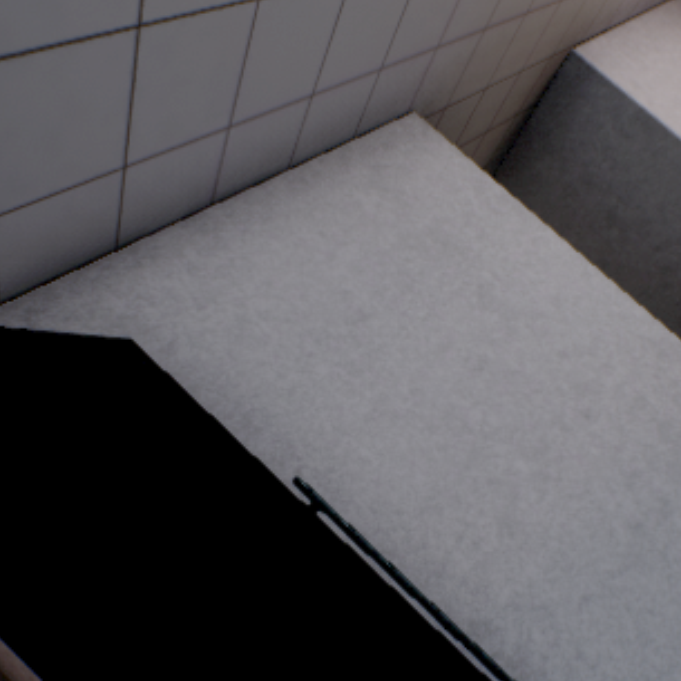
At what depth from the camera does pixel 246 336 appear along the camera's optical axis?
282 cm

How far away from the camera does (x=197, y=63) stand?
8.26ft

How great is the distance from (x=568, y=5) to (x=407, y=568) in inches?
164

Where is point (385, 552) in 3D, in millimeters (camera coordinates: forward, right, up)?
(2413, 163, -750)

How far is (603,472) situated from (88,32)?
8.05ft

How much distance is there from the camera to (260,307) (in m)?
2.94

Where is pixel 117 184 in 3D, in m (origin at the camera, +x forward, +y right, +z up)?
(2.61, -0.76, 0.51)

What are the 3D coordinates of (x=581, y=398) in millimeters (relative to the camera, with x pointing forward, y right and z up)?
(3230, 1122, -281)

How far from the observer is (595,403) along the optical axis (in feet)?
10.6

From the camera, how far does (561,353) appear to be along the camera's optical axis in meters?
3.37

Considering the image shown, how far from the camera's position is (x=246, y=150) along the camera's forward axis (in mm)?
3115

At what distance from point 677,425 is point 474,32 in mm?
2369

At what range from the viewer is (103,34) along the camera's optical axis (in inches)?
84.1

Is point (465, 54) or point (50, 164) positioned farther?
point (465, 54)

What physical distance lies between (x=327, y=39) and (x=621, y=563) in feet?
7.85

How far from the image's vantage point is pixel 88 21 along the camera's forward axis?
2.07 meters

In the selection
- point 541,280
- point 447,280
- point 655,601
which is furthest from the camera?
point 541,280

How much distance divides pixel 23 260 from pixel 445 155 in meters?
2.39

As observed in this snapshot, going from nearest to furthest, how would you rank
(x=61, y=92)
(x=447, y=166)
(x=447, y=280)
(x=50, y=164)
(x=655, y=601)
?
(x=61, y=92)
(x=50, y=164)
(x=655, y=601)
(x=447, y=280)
(x=447, y=166)

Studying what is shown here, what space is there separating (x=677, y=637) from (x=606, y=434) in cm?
92

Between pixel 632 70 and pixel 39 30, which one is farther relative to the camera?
pixel 632 70

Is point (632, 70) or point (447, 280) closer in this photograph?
point (447, 280)

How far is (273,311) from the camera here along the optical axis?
9.66 ft
